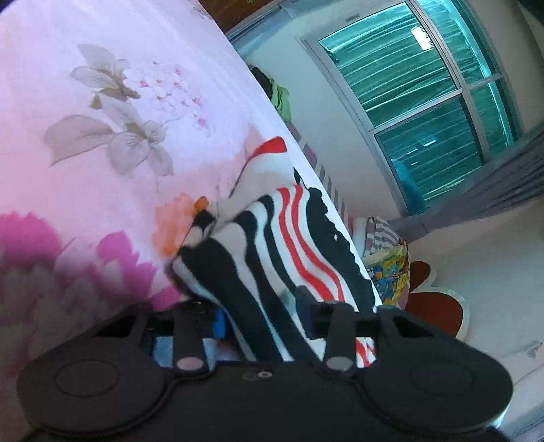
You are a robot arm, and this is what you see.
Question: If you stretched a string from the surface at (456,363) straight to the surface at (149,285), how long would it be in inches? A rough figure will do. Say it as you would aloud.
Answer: five inches

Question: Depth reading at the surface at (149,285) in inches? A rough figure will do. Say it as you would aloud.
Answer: four inches

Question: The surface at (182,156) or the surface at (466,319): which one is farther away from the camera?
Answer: the surface at (466,319)

